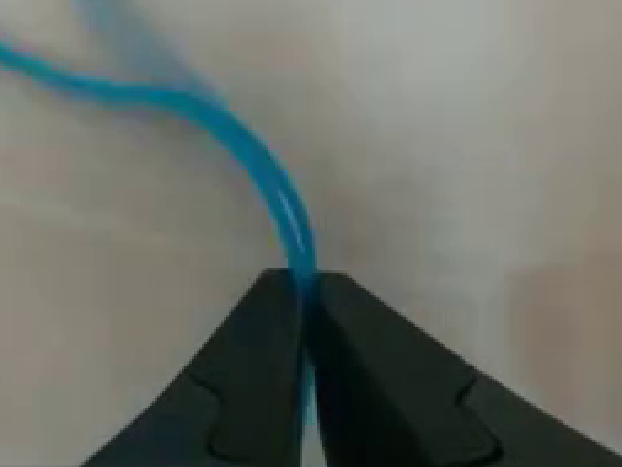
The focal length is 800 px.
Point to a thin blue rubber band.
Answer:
(70, 40)

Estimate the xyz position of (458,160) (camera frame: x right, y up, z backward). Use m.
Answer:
(0.021, 0.011, -0.116)

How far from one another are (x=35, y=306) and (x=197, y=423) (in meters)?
0.06

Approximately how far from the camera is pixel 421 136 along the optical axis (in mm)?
114

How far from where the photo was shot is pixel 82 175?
0.11 metres

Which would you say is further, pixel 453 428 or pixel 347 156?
pixel 347 156

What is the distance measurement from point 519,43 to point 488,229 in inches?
1.06

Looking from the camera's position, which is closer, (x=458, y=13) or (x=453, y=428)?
(x=453, y=428)

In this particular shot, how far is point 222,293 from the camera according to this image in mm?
115

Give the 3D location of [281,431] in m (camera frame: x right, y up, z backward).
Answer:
(-0.003, -0.016, -0.066)

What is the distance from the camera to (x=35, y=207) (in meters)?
0.11

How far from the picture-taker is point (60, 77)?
4.16 inches

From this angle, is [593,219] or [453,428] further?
[593,219]

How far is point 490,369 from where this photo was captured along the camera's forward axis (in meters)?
0.12

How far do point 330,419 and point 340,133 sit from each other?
40mm

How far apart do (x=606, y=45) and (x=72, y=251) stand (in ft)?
0.27

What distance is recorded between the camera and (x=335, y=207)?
11.5cm

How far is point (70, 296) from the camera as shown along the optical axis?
11.2cm
